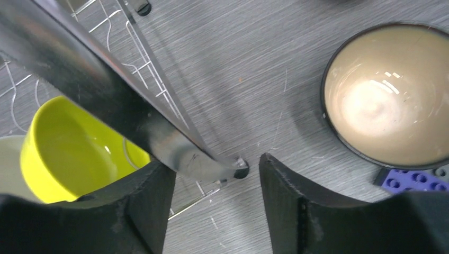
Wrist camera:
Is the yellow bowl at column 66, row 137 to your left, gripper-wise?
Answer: yes
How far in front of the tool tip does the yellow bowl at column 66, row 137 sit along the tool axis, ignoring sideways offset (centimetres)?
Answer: Estimated 4 centimetres.
